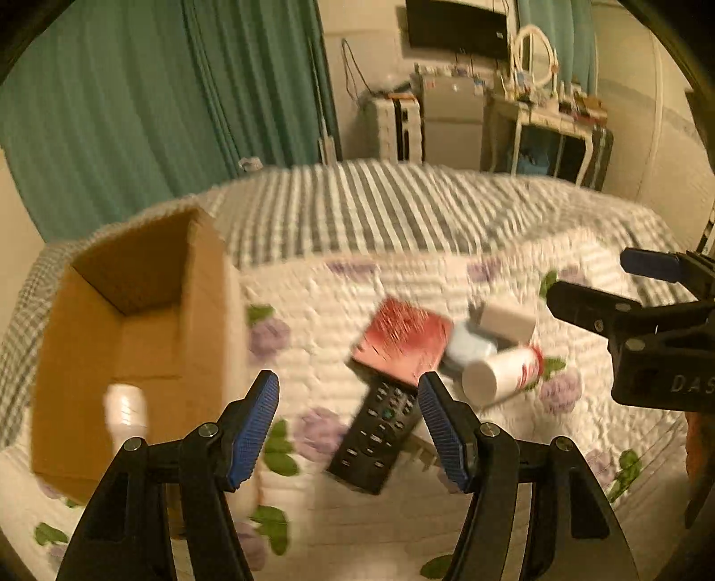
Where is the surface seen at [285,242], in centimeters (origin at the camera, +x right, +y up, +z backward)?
(-6.7, 6.9, -28.9)

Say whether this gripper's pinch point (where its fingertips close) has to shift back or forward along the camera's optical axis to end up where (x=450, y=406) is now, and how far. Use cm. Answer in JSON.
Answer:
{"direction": "back", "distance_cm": 4.5}

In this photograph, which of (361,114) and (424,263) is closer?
(424,263)

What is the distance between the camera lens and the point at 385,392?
20.5cm

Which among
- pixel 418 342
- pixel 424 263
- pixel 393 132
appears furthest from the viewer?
pixel 393 132

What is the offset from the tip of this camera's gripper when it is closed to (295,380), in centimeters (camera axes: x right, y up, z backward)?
(-4.2, -2.6, -8.6)

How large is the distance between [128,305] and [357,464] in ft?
0.966

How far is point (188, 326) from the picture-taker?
13.2 cm

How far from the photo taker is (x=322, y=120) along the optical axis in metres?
1.676

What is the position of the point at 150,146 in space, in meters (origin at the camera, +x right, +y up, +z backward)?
(-1.015, 0.823, -0.966)

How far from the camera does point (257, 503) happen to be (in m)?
0.158

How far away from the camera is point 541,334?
0.722 feet

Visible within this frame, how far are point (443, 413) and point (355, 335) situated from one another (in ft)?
0.501

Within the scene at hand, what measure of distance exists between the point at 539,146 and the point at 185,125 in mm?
2562

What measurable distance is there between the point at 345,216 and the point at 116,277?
0.263 meters

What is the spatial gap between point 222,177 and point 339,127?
3.139ft

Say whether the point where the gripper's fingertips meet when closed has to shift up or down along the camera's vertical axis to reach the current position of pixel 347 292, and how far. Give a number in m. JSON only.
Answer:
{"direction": "up", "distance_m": 0.048}

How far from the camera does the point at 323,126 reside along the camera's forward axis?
170.7 centimetres

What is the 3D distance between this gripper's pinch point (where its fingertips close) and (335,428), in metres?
0.087

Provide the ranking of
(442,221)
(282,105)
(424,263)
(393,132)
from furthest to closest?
(282,105) → (393,132) → (442,221) → (424,263)

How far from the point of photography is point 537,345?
216 millimetres

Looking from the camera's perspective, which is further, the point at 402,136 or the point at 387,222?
the point at 402,136

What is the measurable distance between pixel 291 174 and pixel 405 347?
12.83 inches

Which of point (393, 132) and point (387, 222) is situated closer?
point (387, 222)

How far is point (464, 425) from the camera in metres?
0.075

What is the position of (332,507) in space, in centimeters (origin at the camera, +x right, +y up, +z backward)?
(-1.0, -14.3, -15.8)

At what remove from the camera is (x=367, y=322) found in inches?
9.43
